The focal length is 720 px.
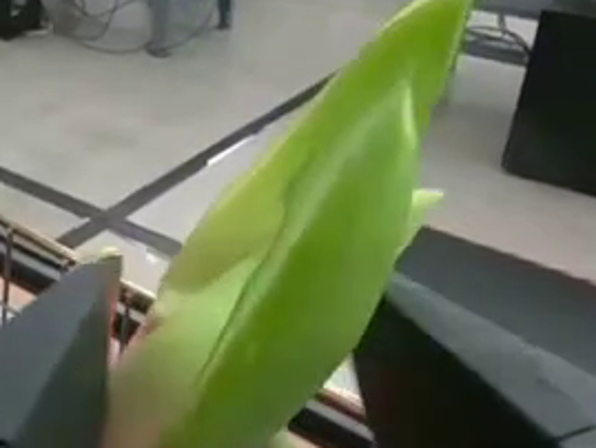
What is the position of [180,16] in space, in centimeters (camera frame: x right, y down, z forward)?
(-57.0, -100.3, 340.0)

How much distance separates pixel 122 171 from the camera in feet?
7.25

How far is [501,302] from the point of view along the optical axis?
6.370 feet

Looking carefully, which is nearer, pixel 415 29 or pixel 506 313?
pixel 415 29

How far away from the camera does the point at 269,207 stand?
0.09m

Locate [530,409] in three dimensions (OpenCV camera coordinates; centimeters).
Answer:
(2.0, 1.6, 6.9)

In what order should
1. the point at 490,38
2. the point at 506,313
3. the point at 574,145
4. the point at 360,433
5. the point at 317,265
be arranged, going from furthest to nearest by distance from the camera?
the point at 490,38
the point at 574,145
the point at 506,313
the point at 360,433
the point at 317,265

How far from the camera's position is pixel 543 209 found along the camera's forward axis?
237.9 centimetres

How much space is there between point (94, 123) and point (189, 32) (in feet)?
3.58

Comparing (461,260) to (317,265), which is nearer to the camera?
(317,265)

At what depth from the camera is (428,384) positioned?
8.5cm

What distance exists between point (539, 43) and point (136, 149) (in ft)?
4.24

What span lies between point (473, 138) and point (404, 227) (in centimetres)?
276.0

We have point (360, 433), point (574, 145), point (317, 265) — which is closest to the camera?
point (317, 265)

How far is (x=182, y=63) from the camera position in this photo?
309.8 centimetres

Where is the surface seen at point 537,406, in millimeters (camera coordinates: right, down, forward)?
(21, 16, 70)

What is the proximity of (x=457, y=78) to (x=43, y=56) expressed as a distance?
1819mm

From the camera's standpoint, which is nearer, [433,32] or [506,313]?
[433,32]

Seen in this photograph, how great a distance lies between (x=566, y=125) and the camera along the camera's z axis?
7.786 feet

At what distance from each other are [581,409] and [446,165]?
8.347 feet

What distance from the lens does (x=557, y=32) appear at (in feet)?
7.37

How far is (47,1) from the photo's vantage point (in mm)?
3476

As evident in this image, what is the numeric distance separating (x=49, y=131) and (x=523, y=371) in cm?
249.8
